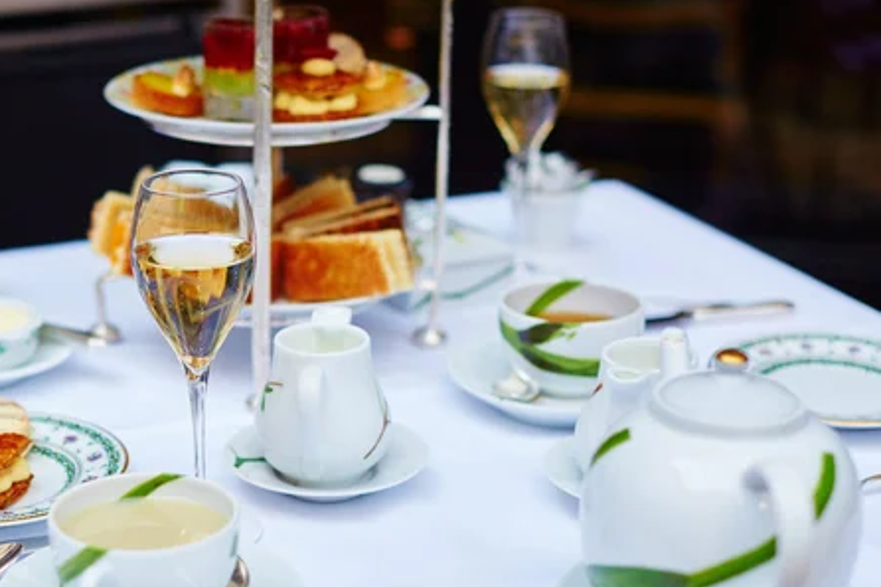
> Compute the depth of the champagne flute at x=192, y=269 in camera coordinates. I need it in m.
1.28
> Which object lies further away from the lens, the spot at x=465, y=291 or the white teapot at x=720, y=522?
spot at x=465, y=291
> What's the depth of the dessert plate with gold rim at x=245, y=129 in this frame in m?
1.52
